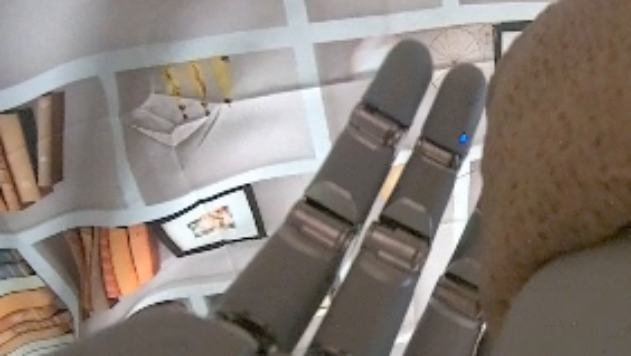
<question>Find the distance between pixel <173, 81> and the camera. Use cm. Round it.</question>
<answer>54 cm.</answer>
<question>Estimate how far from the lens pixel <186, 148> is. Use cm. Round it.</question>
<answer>56 cm.</answer>
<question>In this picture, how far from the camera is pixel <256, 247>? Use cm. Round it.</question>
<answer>67 cm.</answer>
